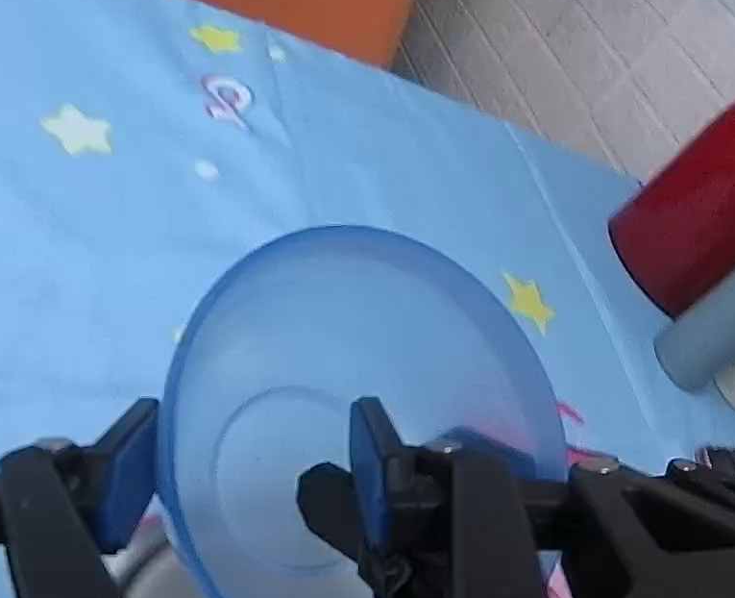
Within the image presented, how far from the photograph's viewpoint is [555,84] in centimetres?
91.1

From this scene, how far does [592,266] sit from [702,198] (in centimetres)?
12.1

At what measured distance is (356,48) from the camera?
0.99m

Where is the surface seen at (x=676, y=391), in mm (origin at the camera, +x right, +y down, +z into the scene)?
(252, 78, 543)

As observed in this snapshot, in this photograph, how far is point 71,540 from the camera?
74 millimetres

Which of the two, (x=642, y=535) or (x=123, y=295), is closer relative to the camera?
(x=642, y=535)

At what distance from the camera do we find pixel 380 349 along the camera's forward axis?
184mm

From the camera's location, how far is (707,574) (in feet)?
0.22

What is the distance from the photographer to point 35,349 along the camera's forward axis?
0.26 m

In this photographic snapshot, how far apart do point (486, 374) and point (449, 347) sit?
0.041 ft

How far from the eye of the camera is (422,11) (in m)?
1.19

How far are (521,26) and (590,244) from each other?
512 millimetres

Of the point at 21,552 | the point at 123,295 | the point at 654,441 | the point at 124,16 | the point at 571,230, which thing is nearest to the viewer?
the point at 21,552

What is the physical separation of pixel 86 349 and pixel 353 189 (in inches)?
8.72

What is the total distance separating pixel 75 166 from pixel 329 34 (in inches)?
28.14

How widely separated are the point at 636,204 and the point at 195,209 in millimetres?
444

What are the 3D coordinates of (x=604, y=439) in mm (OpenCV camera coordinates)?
(154, 92, 441)

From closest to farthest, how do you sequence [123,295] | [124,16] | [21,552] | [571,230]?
[21,552], [123,295], [124,16], [571,230]

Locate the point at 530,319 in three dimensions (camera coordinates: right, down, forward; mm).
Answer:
(110, 15, 477)

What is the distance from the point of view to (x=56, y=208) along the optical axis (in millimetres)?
305

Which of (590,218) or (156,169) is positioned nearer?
(156,169)

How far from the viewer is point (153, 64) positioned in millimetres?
408

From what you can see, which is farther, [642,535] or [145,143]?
[145,143]
